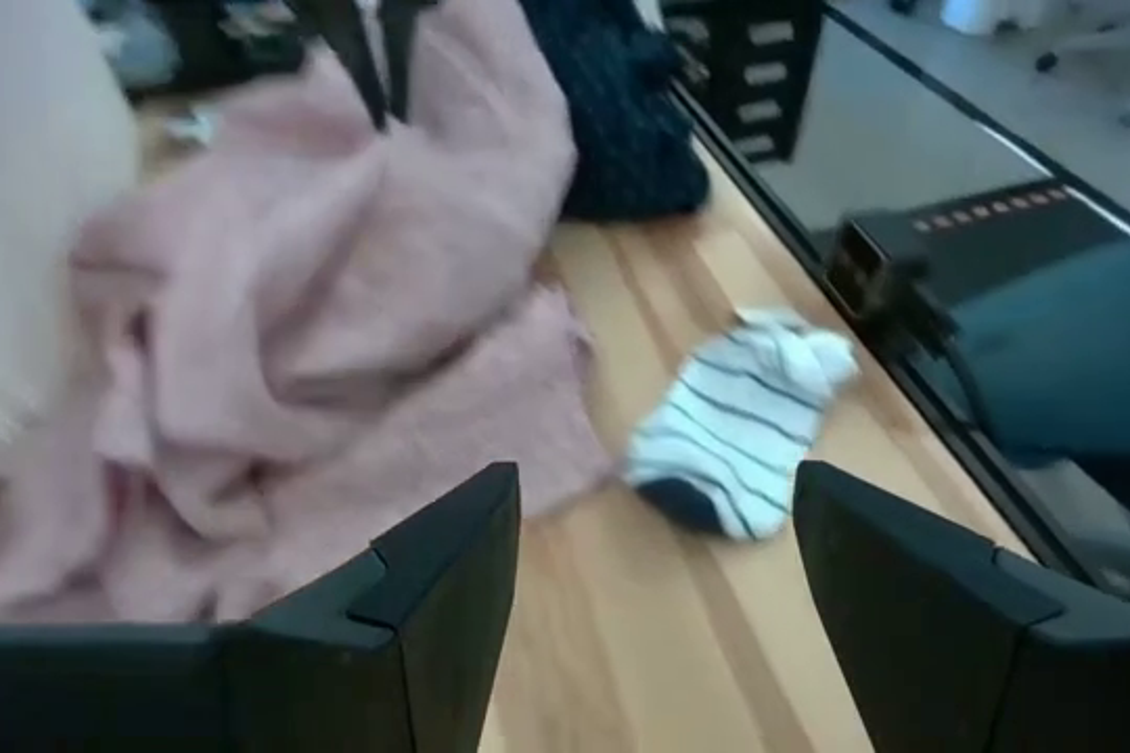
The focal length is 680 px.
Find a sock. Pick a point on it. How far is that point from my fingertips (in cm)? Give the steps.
Where the fingertips would meet: pixel (655, 501), depth ~ 11.0 cm
Sock: pixel (718, 446), depth ~ 30.3 cm
Ahead = object depth - fingertip depth = 30.3 - 11.0 = 19.3 cm
Right of the fingertips ~ 4.6 cm
Down from the fingertips ~ 0.9 cm
Total distance = sqrt(ahead**2 + right**2 + down**2) = sqrt(19.3**2 + 4.6**2 + 0.9**2) = 19.9 cm
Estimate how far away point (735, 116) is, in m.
0.748
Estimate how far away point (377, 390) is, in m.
0.288
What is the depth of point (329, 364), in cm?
25.9
